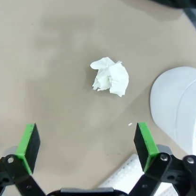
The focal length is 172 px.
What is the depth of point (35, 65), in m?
0.266
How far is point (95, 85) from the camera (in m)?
0.286
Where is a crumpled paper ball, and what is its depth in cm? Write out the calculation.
Pixel: (111, 77)
Edge pixels: (105, 90), (112, 61)
Size in the image = sqrt((112 - 105)^2 + (90 - 61)^2) = 30 px
Physical size ≈ 5.0 cm
Depth = focal length * physical size / size in the image = 172 * 5.0 / 30 = 28.7 cm
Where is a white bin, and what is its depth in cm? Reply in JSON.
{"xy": [181, 105], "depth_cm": 22.7}
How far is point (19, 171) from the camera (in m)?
0.081
